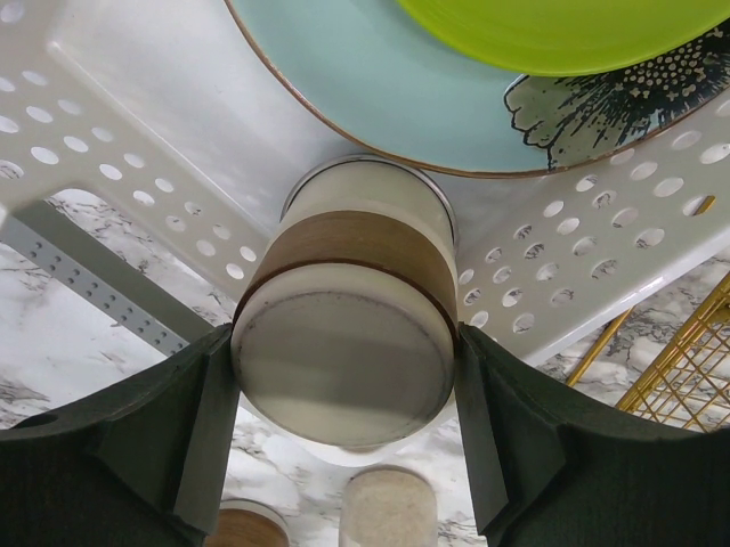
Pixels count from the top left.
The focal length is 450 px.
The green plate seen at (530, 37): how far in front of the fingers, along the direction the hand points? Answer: 70 mm
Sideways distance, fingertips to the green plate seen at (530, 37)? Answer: right: 59 mm
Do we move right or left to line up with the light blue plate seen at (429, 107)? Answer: right
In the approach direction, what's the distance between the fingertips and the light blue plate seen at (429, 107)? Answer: 74 mm
